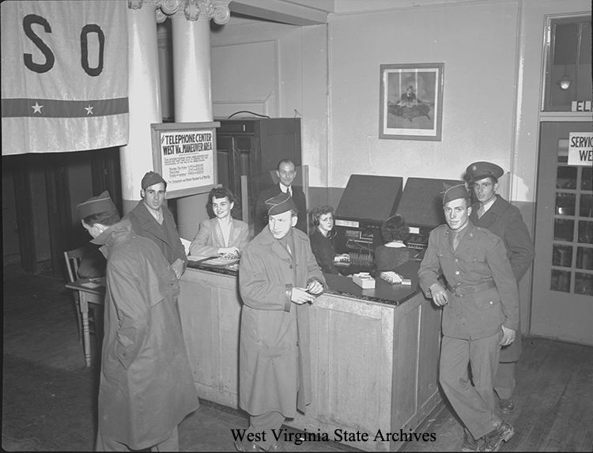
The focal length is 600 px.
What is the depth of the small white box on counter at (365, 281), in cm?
449.6
